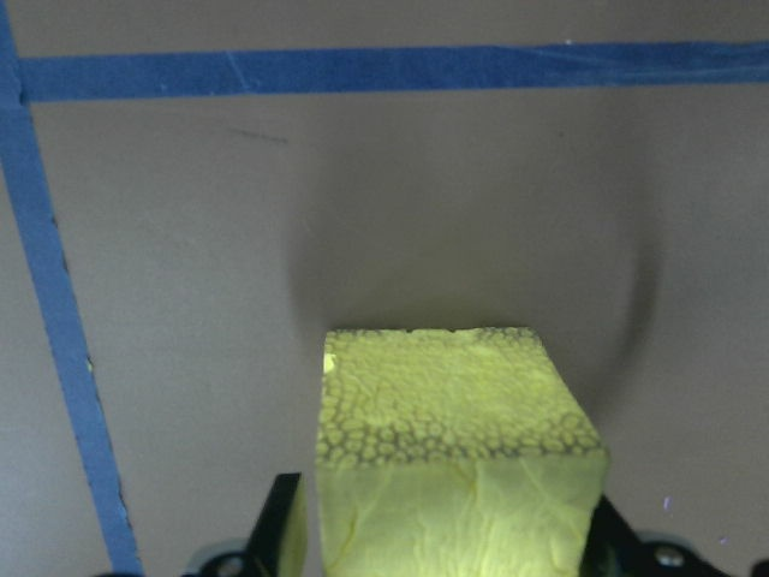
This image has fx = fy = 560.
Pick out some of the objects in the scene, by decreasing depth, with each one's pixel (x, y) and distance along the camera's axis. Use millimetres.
blue tape: [19, 156]; 137 mm
blue tape: [305, 71]; 133 mm

